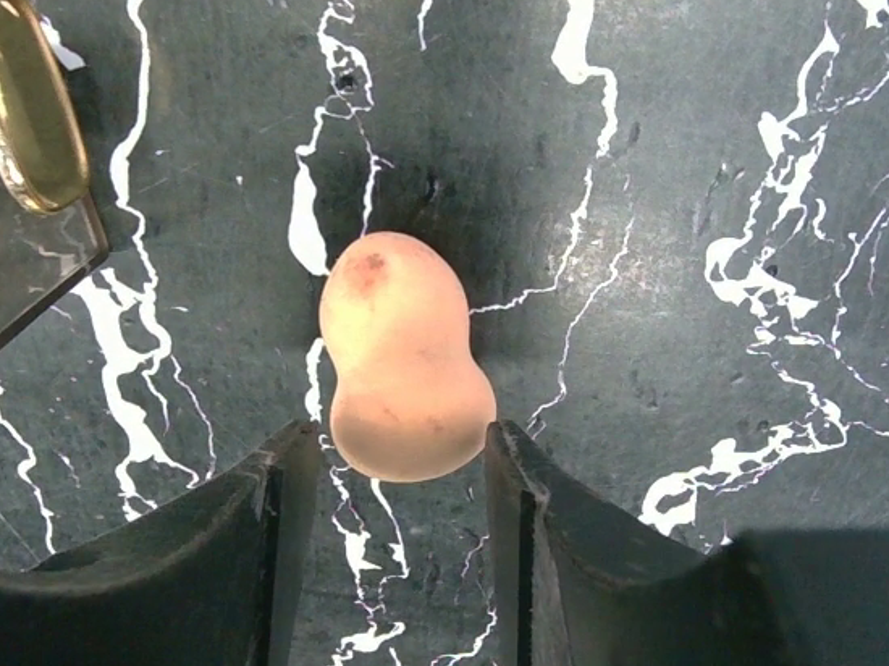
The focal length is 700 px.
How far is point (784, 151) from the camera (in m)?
0.152
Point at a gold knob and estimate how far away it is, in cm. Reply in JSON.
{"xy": [15, 86], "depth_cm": 11.6}
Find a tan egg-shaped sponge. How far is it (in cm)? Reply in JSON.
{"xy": [403, 353], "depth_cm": 14.9}
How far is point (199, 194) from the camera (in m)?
0.163
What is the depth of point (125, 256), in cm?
17.1
